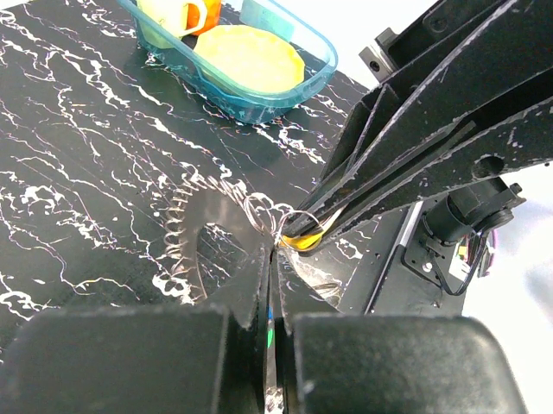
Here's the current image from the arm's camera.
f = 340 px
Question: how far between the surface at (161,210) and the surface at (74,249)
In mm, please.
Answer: 107

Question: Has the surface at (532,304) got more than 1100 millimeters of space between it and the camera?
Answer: no

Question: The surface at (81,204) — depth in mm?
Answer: 411

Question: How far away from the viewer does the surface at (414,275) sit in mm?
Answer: 486

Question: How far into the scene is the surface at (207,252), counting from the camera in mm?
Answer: 423

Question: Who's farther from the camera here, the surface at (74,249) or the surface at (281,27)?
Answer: surface at (281,27)

